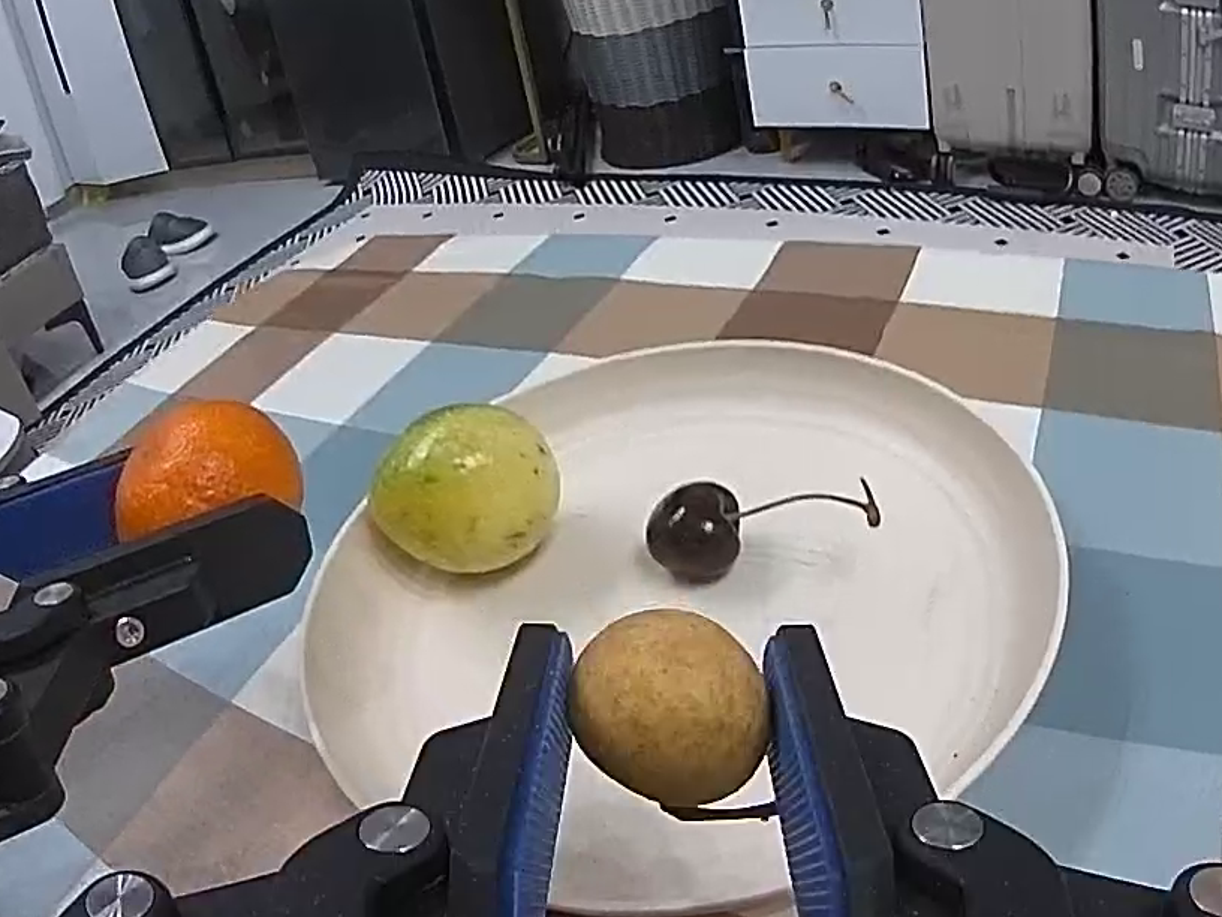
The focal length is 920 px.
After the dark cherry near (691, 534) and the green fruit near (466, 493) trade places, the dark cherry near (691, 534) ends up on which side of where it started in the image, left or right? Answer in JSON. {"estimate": "left"}
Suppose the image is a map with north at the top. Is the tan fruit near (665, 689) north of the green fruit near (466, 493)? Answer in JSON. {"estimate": "no"}
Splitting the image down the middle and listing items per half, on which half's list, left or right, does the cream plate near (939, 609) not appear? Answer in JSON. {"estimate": "left"}
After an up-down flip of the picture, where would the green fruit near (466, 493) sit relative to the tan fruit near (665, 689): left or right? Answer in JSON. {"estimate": "left"}
